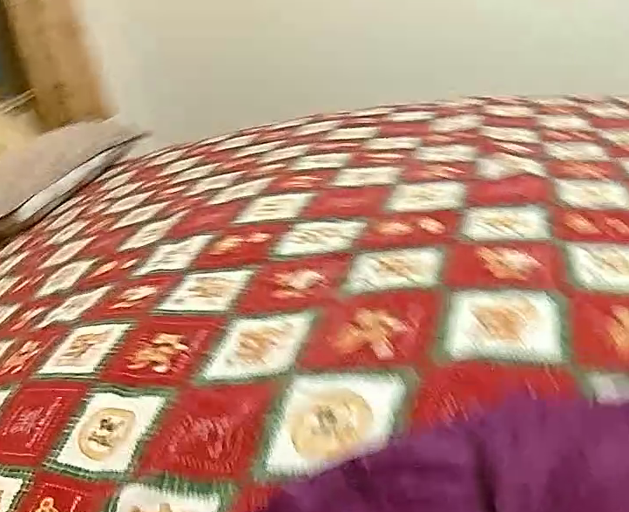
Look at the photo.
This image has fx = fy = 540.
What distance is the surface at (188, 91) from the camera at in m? 2.167 metres.
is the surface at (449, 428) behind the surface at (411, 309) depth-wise No.
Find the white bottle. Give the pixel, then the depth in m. I don't see a white bottle.
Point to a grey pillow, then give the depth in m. (26, 184), 1.139 metres
